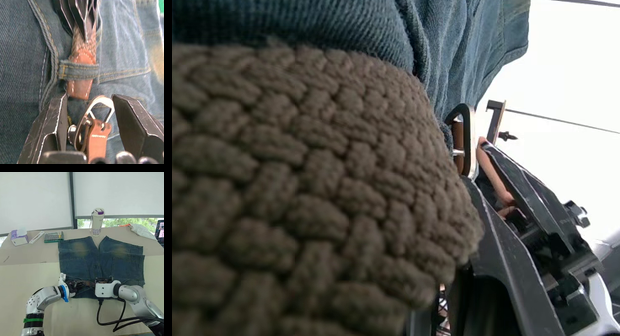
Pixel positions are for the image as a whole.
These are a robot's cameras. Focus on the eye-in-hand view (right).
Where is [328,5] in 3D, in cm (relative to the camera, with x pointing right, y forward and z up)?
(-1.2, 5.9, 2.9)

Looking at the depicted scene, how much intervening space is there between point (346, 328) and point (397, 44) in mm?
58

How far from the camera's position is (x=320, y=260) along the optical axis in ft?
0.143

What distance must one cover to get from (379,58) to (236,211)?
0.045 meters

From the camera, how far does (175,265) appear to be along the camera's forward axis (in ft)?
0.122

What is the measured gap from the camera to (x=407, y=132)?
0.060 metres

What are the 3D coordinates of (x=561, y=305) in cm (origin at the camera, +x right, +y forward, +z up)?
(7.7, 15.3, -6.4)

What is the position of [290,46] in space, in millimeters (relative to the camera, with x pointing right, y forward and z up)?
(-18, 57, 21)

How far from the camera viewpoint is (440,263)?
53mm

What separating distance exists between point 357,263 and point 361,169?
0.046 ft

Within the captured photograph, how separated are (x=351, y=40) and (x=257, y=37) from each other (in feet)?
0.056

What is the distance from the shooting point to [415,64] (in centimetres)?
9.1

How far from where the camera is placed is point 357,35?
0.065 metres

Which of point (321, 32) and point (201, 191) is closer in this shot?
point (201, 191)

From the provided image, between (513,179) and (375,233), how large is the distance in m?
0.113

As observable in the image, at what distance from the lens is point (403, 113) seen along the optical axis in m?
0.062

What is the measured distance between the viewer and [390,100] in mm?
61

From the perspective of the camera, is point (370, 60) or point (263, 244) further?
point (370, 60)

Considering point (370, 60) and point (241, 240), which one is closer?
point (241, 240)

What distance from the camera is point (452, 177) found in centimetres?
6.5

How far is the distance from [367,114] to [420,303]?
3.1 cm
